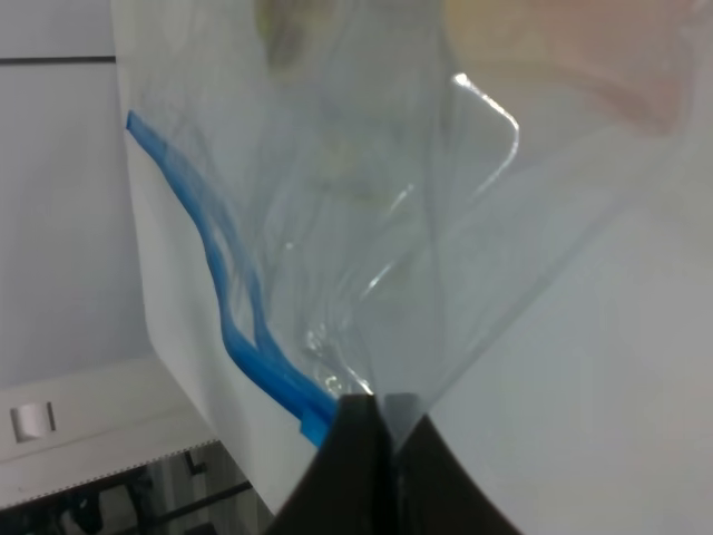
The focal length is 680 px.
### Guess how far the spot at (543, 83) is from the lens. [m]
About 0.226 m.

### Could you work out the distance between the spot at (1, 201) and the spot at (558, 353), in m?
About 0.556 m.

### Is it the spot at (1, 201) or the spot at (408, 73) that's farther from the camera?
The spot at (1, 201).

